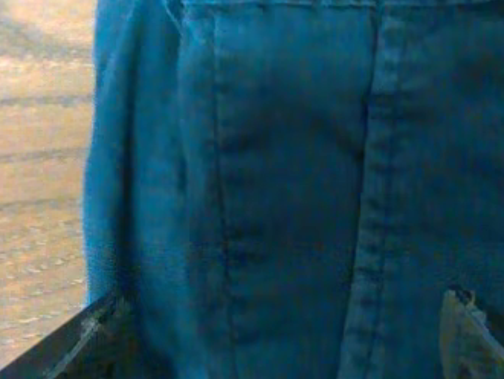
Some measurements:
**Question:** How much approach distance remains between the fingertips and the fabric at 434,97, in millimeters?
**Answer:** It's 28 millimeters.

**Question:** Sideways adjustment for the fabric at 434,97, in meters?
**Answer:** Close to 0.032 meters to the right.

